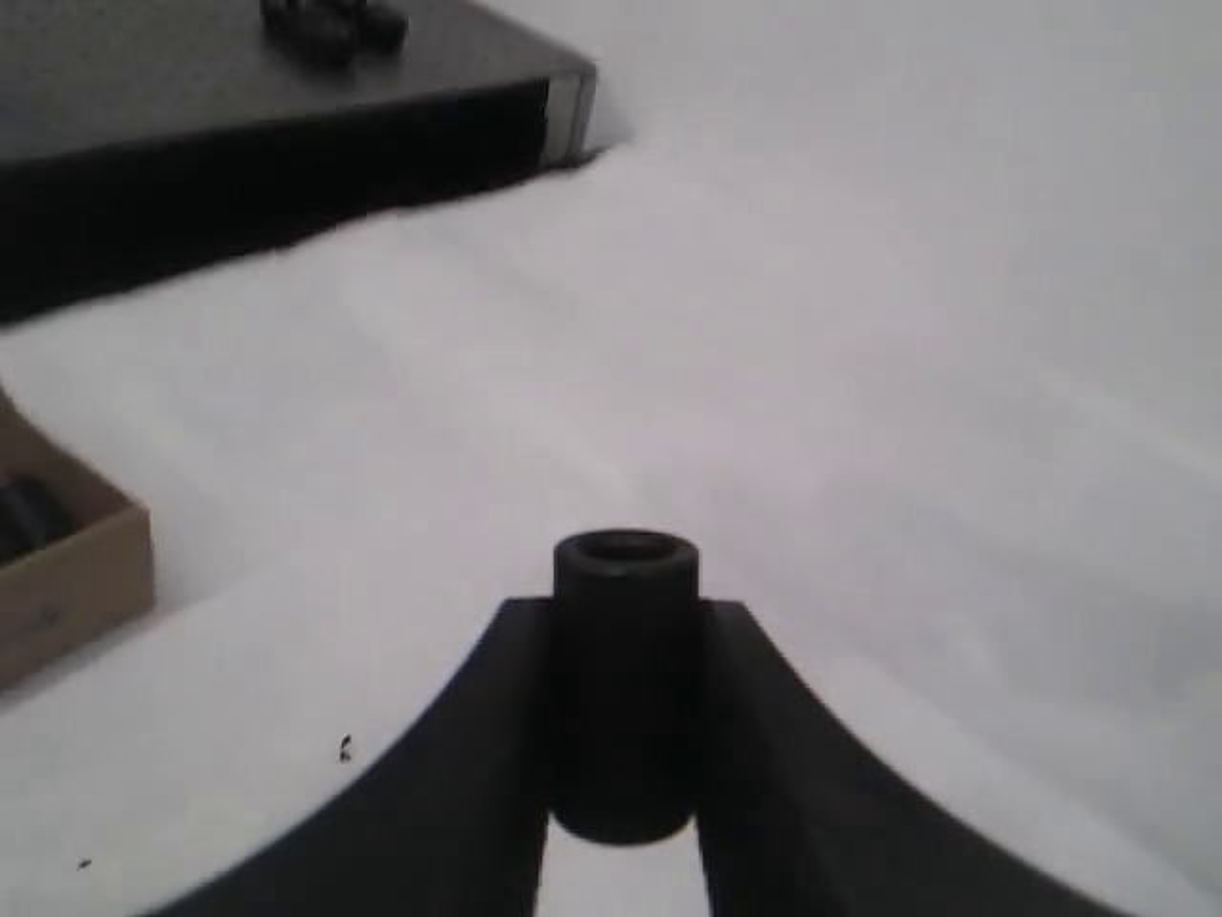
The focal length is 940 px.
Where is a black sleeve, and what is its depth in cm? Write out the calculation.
Location: (625, 677)
Edges: (624, 530), (624, 845)
Span in the image = 845 - 530 = 315 px
Actual span ≈ 3.6 cm
Distance = focal length * actual span / span in the image = 940 * 3.6 / 315 = 10.7 cm
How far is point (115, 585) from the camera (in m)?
0.383
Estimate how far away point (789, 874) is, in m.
0.064
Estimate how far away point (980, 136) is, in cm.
65.5
